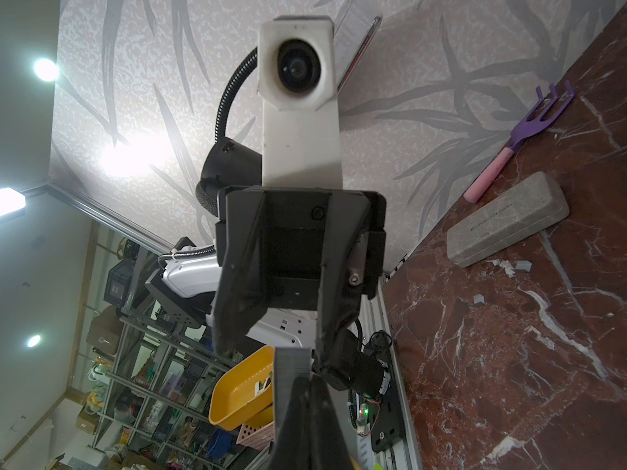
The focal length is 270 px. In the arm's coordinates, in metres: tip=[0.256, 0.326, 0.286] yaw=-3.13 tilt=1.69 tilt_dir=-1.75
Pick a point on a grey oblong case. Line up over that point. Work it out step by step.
Grey oblong case: at (505, 221)
Spot straight below the gripper: (303, 388)
Gap right in the image ≈ 0.155 m
Gap up in the image ≈ 0.286 m
Image right, in the arm's axes = (cos(yaw), sin(yaw)) = (cos(-3.13), sin(-3.13)) = (-1.000, -0.012)
Image up, in the arm's axes = (-sin(yaw), cos(yaw)) = (0.012, -1.000)
Move = gap right × image right + gap up × image up = 0.155 × (-1.000, -0.012) + 0.286 × (0.012, -1.000) = (-0.152, -0.288) m
New position = tip + move = (0.256, 0.326) + (-0.152, -0.288) = (0.104, 0.038) m
Distance to move = √((-0.152)² + (-0.288)²) = 0.326 m
Already lined up (within 0.02 m)? 0.326 ≥ 0.02, so no
